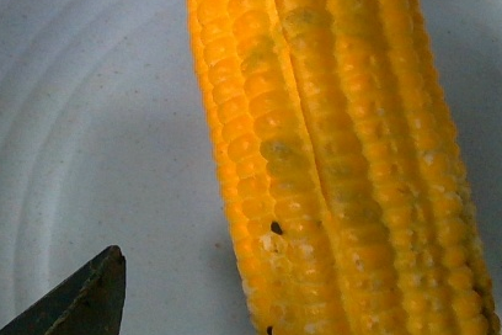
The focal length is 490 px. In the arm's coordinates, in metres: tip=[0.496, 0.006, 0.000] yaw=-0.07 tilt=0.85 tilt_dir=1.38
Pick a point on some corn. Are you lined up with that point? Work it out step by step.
Corn: pixel (335, 155)
Going straight down, the gripper lands at: (324, 257)
Offset right in the picture ≈ -0.003 m
Offset up in the picture ≈ 0.015 m
Picture right, in the arm's axes = (cos(yaw), sin(yaw)) = (cos(-0.07), sin(-0.07)) = (0.998, -0.070)
Picture up, in the arm's axes = (-sin(yaw), cos(yaw)) = (0.070, 0.998)
Move = offset right × picture right + offset up × picture up = -0.003 × (0.998, -0.070) + 0.015 × (0.070, 0.998) = (-0.002, 0.015) m
Target = tip + move = (0.496, 0.006) + (-0.002, 0.015) = (0.494, 0.021) m
Distance to move = √((-0.002)² + 0.015²) = 0.015 m
Lined up (within 0.02 m)? 0.015 < 0.02, so yes
